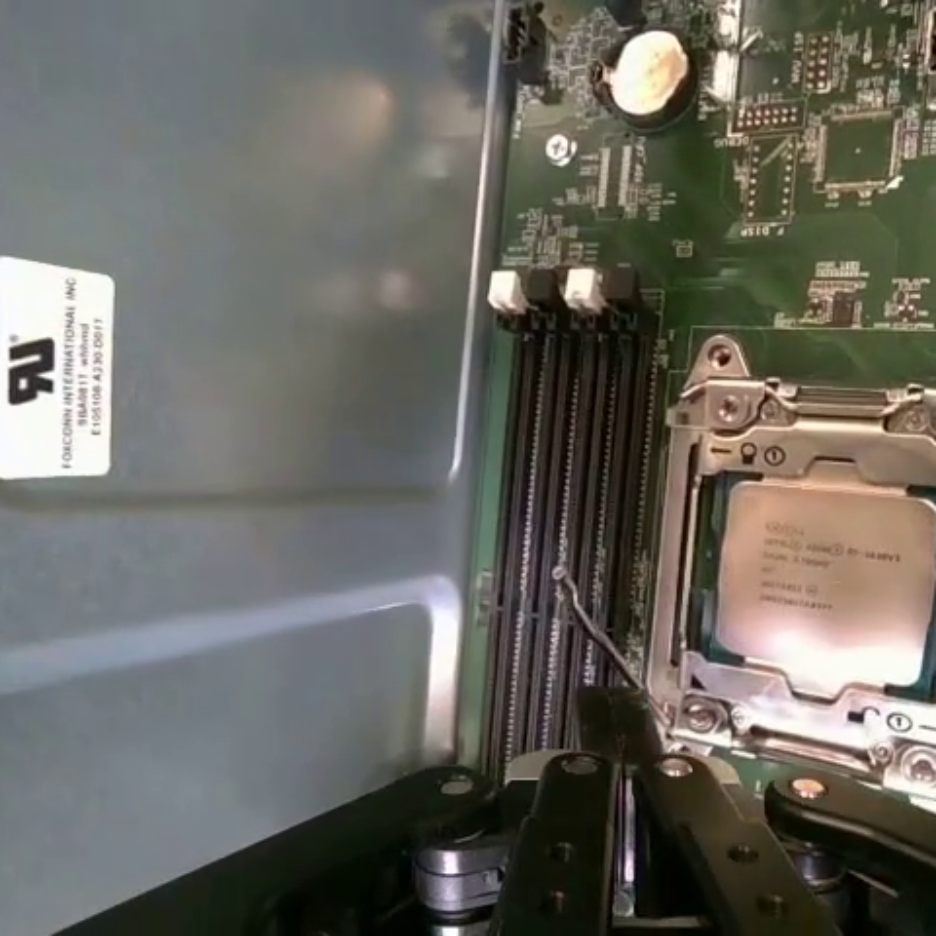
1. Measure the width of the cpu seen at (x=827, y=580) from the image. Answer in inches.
1.7 in.
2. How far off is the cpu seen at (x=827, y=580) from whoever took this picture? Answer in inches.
6.3 in.
